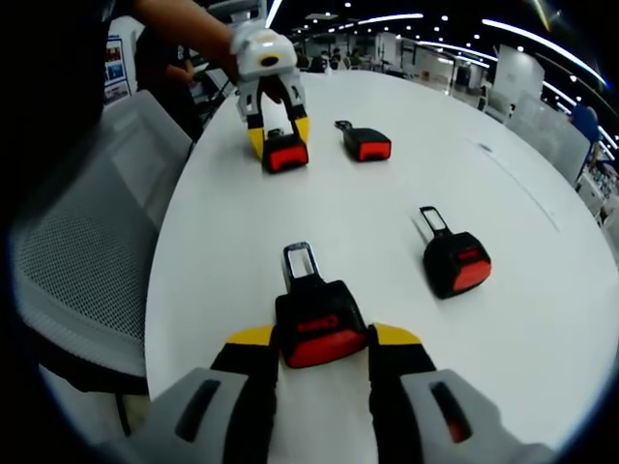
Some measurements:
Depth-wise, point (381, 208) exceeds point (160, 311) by 0.06 m.
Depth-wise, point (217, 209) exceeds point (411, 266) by 0.06 m.
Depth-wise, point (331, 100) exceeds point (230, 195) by 0.26 m.
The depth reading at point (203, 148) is 0.33 m.
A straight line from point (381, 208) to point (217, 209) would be 0.17 m long.
